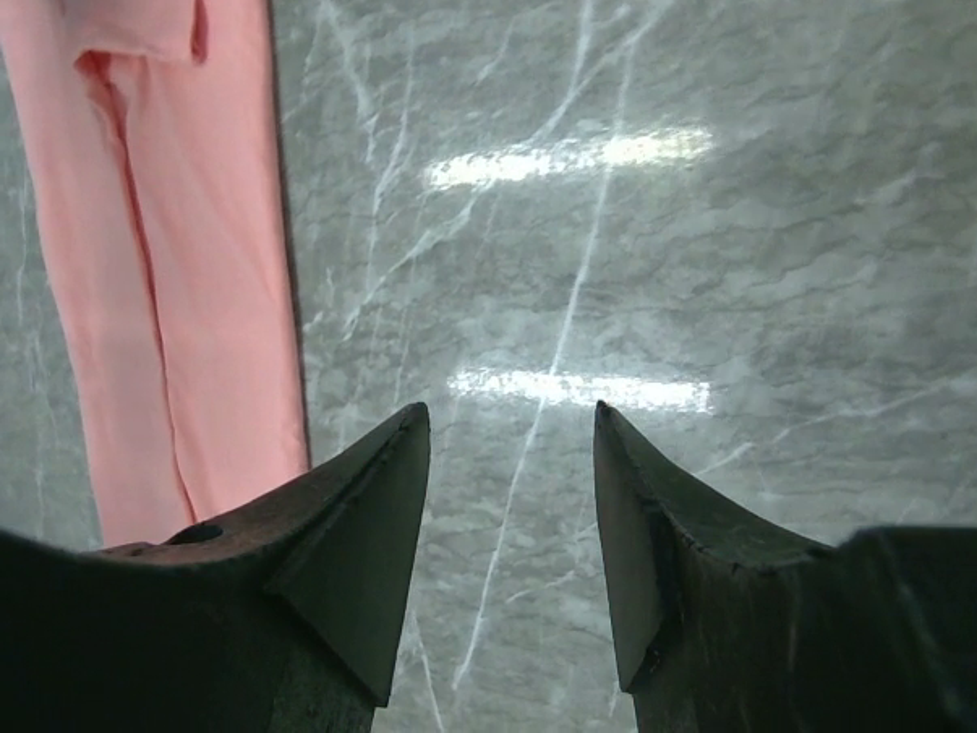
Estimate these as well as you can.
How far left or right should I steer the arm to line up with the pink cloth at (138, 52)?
21.3 centimetres to the left.
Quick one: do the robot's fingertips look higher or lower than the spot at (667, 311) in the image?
Lower.
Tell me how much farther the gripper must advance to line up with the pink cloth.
Approximately 26.0 centimetres.
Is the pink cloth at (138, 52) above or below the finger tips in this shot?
Above.
